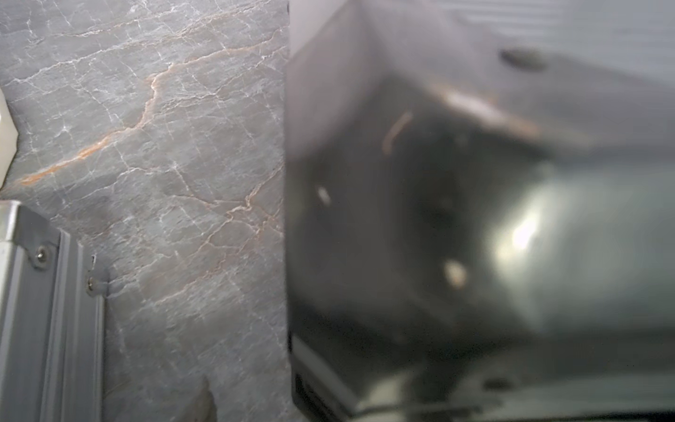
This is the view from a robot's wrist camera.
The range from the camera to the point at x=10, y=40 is 22.3 centimetres.
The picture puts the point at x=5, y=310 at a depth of 8.7 centimetres.
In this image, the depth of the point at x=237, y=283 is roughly 16.1 centimetres.
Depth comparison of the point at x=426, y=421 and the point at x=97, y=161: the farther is the point at x=97, y=161.
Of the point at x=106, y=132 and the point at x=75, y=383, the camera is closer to the point at x=75, y=383.
